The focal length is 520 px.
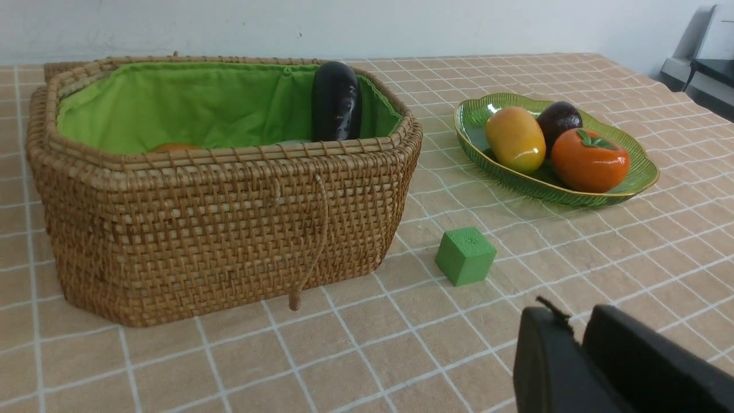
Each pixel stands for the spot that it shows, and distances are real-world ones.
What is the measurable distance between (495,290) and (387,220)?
13.0 centimetres

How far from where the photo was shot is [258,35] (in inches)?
29.89

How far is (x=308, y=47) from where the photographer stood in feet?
2.653

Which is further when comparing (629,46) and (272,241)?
(629,46)

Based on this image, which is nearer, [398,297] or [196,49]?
[398,297]

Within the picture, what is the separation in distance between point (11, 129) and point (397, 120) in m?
0.385

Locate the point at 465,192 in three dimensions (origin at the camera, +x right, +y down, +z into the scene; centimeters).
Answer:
(10.6, -2.3, 58.0)

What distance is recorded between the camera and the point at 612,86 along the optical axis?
3.308 ft

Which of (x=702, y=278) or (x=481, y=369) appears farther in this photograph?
(x=702, y=278)

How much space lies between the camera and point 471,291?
453 mm

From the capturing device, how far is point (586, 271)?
0.514 meters

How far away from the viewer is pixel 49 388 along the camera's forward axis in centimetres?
31.0

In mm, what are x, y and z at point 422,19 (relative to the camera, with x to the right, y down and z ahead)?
(86, -327, 878)

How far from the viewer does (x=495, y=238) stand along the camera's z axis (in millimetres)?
521

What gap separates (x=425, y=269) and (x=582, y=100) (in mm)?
604

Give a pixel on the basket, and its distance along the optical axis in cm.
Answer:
[230,217], 33.1 cm

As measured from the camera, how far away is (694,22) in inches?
48.85

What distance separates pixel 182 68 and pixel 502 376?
1.121 ft
